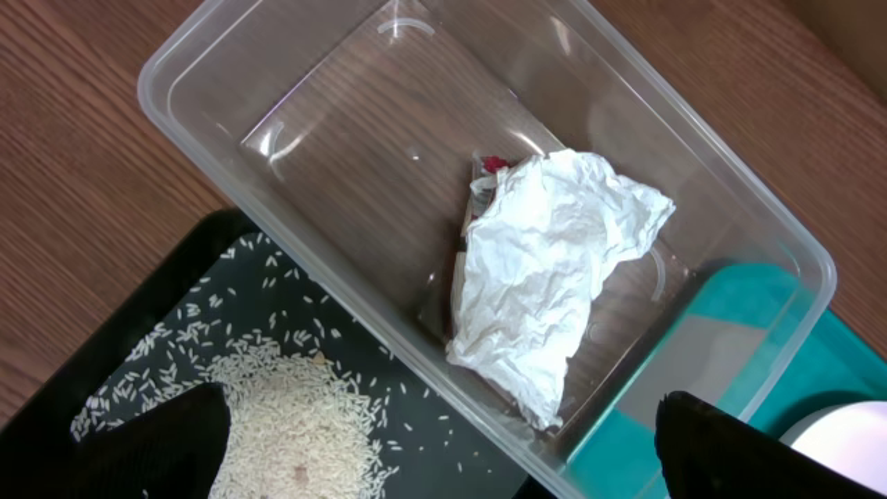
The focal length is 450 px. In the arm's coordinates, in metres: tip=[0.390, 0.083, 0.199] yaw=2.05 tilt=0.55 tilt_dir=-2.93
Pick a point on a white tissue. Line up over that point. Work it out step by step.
White tissue: at (571, 221)
Spot straight below the gripper: (402, 340)
Offset right in the picture ≈ 0.105 m
Offset up in the picture ≈ 0.065 m
Picture right, in the arm's axes = (cos(yaw), sin(yaw)) = (cos(2.05), sin(2.05)) = (-0.461, 0.887)
Picture up, in the arm's axes = (-sin(yaw), cos(yaw)) = (-0.887, -0.461)
Move = offset right * picture right + offset up * picture up = 0.105 * (-0.461, 0.887) + 0.065 * (-0.887, -0.461) = (-0.106, 0.063) m
Target = tip + move = (0.390, 0.083) + (-0.106, 0.063) = (0.284, 0.146) m
Distance to move = sqrt((-0.106)^2 + 0.063^2) = 0.123 m
Already lined up (within 0.02 m)? 0.123 >= 0.02, so no
